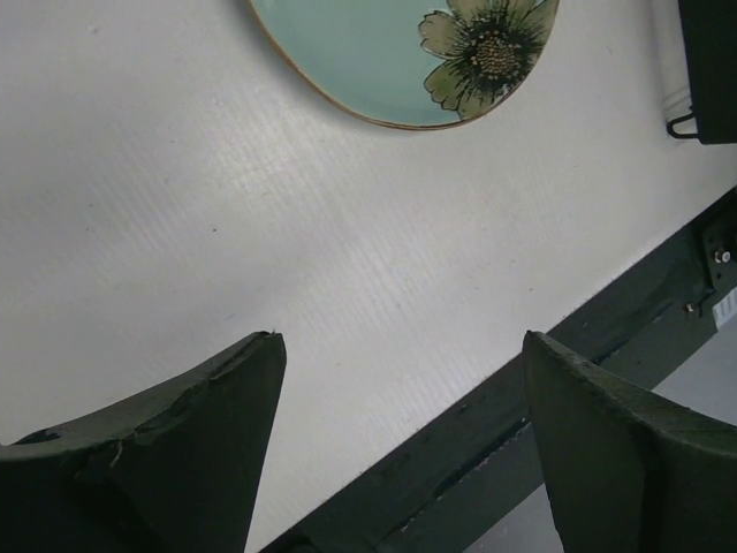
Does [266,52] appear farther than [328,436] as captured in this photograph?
No

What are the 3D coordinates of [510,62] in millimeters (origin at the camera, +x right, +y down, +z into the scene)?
(89, -133, 306)

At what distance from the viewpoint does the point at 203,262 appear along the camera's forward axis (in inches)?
11.22

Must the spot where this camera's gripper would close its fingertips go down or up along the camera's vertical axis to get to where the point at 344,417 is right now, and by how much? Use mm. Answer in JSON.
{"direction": "down", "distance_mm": 75}

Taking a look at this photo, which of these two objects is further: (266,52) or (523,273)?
(523,273)

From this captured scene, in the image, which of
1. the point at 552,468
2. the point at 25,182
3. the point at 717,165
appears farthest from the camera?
the point at 717,165

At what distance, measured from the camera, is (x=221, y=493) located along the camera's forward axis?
104 millimetres

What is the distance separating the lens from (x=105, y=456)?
2.60 inches

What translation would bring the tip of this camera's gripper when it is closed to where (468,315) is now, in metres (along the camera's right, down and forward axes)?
(0.062, 0.008, 0.207)

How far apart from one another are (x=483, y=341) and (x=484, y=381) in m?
0.033

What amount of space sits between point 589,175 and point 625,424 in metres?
0.335

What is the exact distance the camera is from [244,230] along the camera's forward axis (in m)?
0.289

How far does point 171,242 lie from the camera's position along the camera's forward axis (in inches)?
10.90

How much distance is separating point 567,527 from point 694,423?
0.143 feet

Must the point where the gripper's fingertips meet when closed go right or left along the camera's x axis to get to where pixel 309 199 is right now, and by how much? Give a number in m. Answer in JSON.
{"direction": "left", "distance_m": 0.044}

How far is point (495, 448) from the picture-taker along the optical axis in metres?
0.393

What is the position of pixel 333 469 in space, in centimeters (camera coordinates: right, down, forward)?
(-2.4, 13.2, 34.3)

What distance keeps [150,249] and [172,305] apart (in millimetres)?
33

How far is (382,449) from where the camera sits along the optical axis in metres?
0.355

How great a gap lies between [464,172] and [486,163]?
0.060 feet

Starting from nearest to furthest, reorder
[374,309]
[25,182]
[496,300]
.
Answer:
[25,182] → [374,309] → [496,300]

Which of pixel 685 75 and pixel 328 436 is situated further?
pixel 685 75

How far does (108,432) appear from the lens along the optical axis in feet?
0.252

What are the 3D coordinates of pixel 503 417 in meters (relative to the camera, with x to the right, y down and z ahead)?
(0.108, 0.112, 0.389)

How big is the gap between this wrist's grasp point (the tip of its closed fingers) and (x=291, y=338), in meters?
0.174

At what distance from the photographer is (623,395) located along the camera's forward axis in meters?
0.090

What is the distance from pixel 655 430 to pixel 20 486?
81mm
